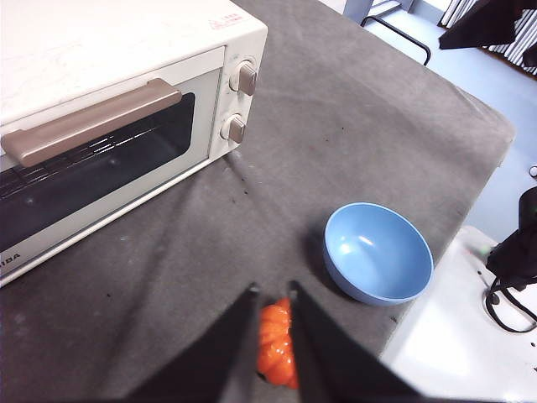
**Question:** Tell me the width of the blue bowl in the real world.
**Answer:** About 13.6 centimetres

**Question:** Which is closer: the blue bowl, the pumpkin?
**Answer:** The pumpkin

